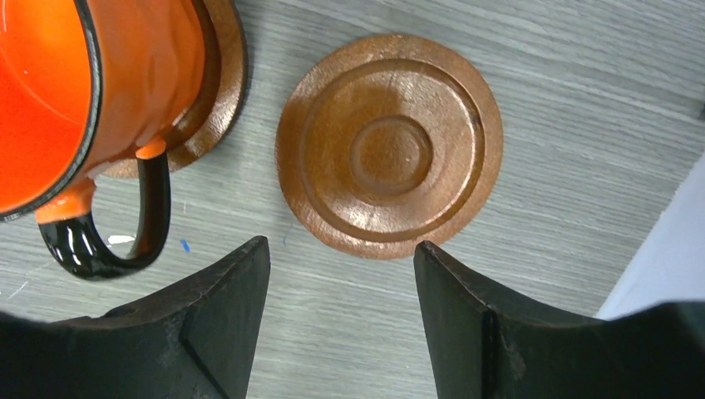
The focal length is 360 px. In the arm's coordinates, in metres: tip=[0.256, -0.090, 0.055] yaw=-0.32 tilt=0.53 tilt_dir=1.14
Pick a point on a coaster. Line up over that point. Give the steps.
Coaster: pixel (390, 132)
Where the gripper would land: (337, 215)
Offset right in the picture ≈ 0.025 m
Offset up in the picture ≈ 0.041 m
Picture right, in the arm's axes = (cos(yaw), sin(yaw)) = (cos(-0.32), sin(-0.32)) = (0.949, -0.315)
Picture up, in the arm's axes = (-sin(yaw), cos(yaw)) = (0.315, 0.949)
Move = offset right * picture right + offset up * picture up = 0.025 * (0.949, -0.315) + 0.041 * (0.315, 0.949) = (0.037, 0.031) m
Target = tip + move = (0.256, -0.090) + (0.037, 0.031) = (0.293, -0.059) m
Distance to move = sqrt(0.037^2 + 0.031^2) = 0.048 m
Lined up before moving (within 0.02 m)? 0.048 >= 0.02, so no
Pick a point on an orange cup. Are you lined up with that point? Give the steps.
Orange cup: pixel (101, 58)
Where the gripper would land: (337, 215)
Offset right in the picture ≈ -0.053 m
Offset up in the picture ≈ 0.071 m
Picture right, in the arm's axes = (cos(yaw), sin(yaw)) = (cos(-0.32), sin(-0.32)) = (0.949, -0.315)
Picture up, in the arm's axes = (-sin(yaw), cos(yaw)) = (0.315, 0.949)
Move = offset right * picture right + offset up * picture up = -0.053 * (0.949, -0.315) + 0.071 * (0.315, 0.949) = (-0.028, 0.084) m
Target = tip + move = (0.256, -0.090) + (-0.028, 0.084) = (0.228, -0.006) m
Distance to move = sqrt((-0.028)^2 + 0.084^2) = 0.089 m
Lined up (within 0.02 m)? 0.089 >= 0.02, so no
